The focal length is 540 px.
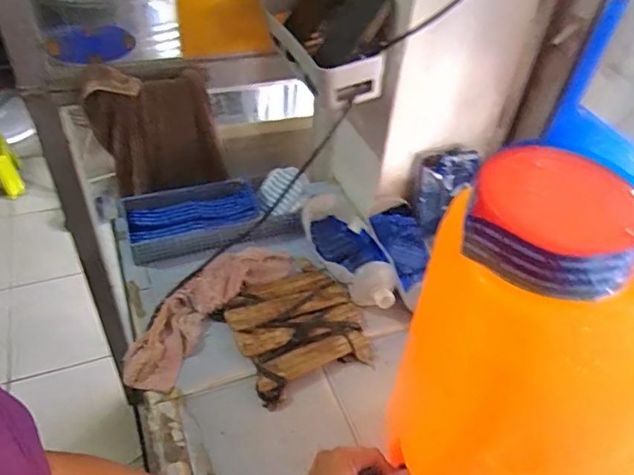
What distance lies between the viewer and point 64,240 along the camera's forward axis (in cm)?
207.5

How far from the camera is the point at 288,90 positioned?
1939 millimetres

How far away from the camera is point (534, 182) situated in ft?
1.26

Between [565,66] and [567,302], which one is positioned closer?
[567,302]

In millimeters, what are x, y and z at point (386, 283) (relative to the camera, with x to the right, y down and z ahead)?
(103, 68, 789)

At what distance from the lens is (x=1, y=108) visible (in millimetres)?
2540

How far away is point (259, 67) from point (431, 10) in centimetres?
43.5

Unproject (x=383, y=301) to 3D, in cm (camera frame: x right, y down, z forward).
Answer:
(9.7, 9.3, 77.8)

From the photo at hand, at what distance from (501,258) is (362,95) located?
19.31 inches

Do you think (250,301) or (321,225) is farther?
(321,225)

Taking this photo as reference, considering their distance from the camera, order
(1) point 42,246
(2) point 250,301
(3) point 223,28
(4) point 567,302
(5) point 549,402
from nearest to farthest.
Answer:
(4) point 567,302 → (5) point 549,402 → (2) point 250,301 → (3) point 223,28 → (1) point 42,246

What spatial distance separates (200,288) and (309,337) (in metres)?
0.18

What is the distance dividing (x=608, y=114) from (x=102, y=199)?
1943 mm

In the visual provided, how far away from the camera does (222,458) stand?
2.191 feet

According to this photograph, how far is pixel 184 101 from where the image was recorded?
0.98 m

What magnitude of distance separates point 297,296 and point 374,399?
0.633ft

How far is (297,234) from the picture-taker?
93.9 centimetres

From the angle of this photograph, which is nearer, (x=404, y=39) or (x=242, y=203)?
(x=404, y=39)

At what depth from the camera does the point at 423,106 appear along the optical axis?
81.5cm

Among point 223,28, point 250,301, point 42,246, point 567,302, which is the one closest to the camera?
point 567,302

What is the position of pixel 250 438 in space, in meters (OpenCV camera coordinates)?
(-0.084, 0.256, 0.684)

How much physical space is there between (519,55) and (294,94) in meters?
1.22

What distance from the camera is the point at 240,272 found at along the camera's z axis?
826mm
